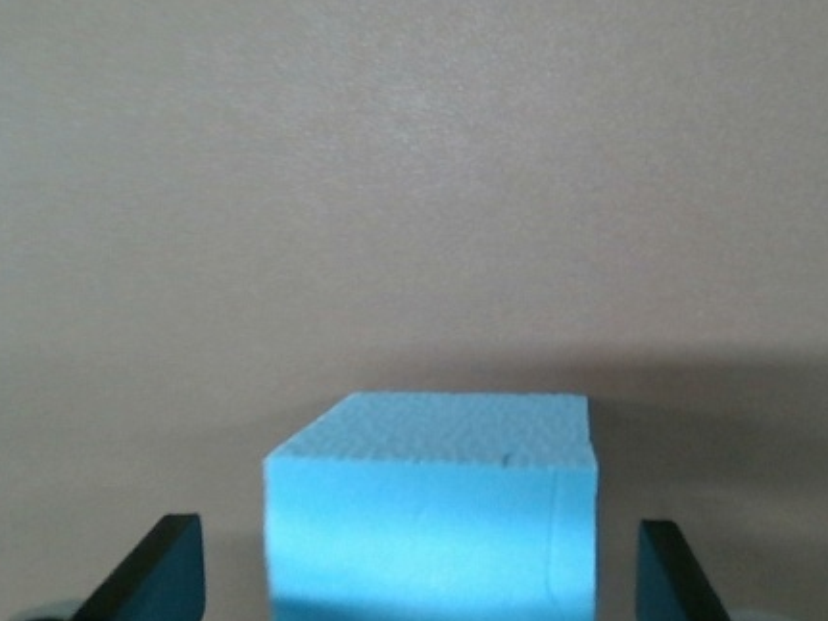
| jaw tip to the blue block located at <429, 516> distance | 4.0 cm. |
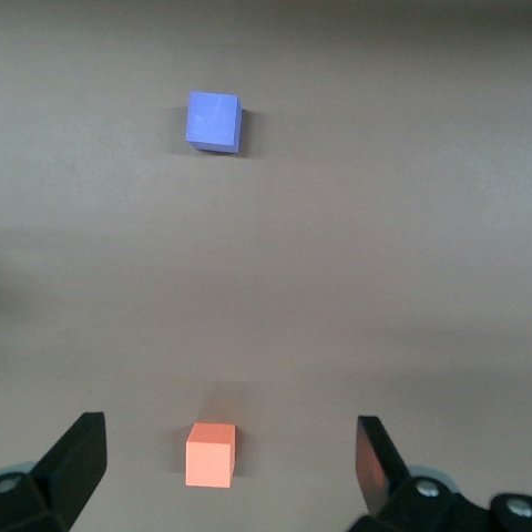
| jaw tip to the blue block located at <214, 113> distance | 44.2 cm. |
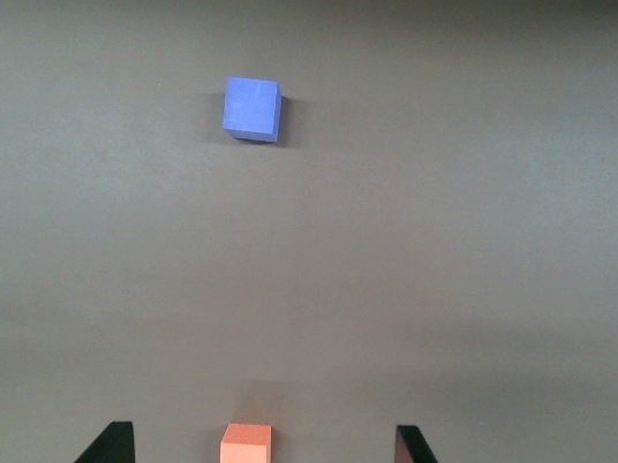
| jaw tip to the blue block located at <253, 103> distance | 44.2 cm. |
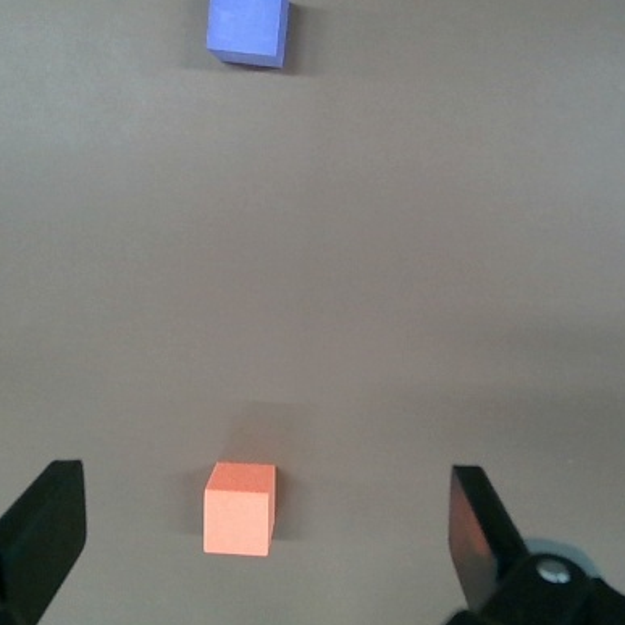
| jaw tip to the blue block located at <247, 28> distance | 43.6 cm. |
